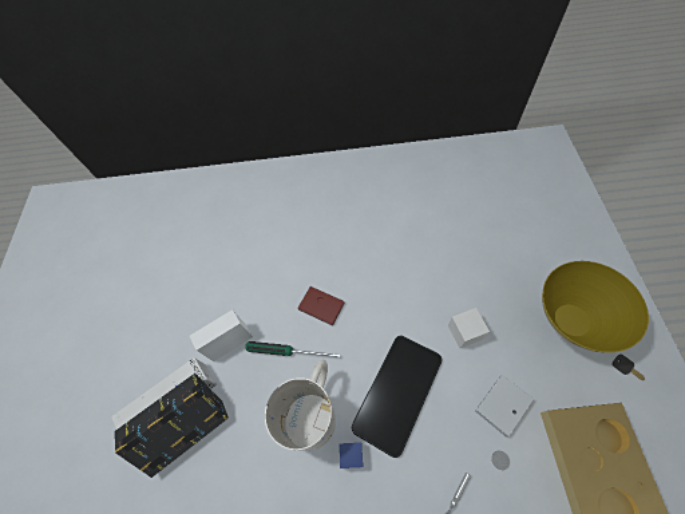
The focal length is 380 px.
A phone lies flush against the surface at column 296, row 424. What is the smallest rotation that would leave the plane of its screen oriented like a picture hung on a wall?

90 deg

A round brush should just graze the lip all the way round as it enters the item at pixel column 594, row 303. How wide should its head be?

13.3 cm

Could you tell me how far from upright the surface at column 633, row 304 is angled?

24 deg

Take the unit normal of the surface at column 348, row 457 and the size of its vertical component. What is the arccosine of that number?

0 deg

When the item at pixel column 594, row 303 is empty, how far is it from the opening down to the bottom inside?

6.7 cm

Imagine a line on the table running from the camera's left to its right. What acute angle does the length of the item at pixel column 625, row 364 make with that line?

47 deg

